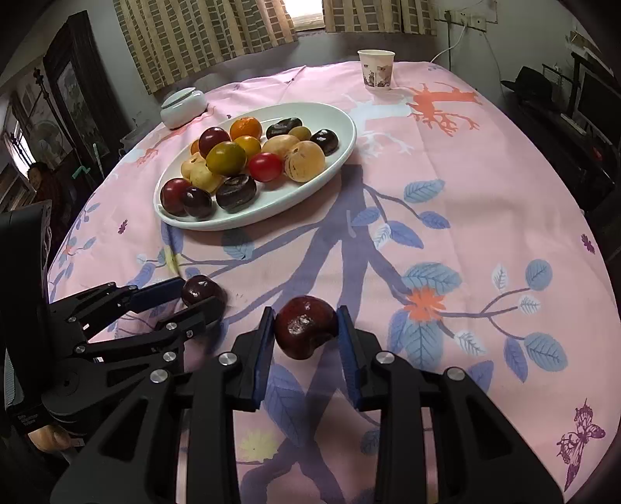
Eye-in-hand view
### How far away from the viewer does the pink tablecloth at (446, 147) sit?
22.9 centimeters

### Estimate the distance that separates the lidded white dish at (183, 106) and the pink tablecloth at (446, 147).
60.6 centimeters

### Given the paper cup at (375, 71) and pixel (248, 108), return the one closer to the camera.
the paper cup at (375, 71)

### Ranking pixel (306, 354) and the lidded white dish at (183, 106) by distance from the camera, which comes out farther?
the lidded white dish at (183, 106)

